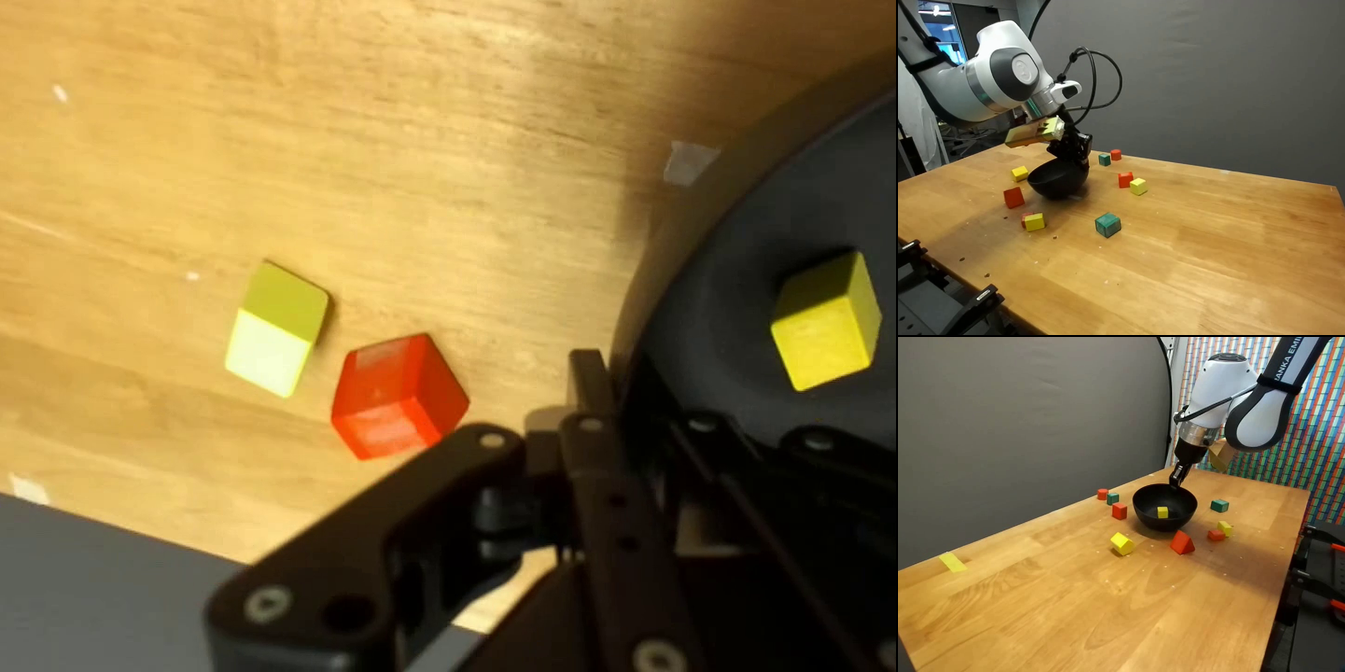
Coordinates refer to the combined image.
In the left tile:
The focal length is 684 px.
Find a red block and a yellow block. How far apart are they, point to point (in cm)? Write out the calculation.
Red block: pixel (398, 398), depth ≈ 25.0 cm
Yellow block: pixel (278, 328), depth ≈ 24.1 cm
Difference across the image ≈ 4.8 cm
Depth difference = 25.0 - 24.1 = 0.9 cm
Total distance = √(difference across the image² + depth difference²) = √(4.8² + 0.9²) = 4.9 cm
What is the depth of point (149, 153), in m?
0.24
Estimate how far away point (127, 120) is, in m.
0.24
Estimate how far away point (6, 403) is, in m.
0.36
